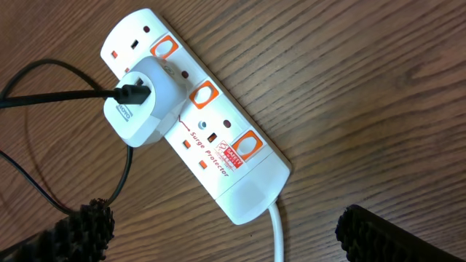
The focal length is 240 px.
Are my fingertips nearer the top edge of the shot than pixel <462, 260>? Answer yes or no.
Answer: yes
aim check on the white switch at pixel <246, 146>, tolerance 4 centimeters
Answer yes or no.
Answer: yes
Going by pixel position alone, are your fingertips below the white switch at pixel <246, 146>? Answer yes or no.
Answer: yes
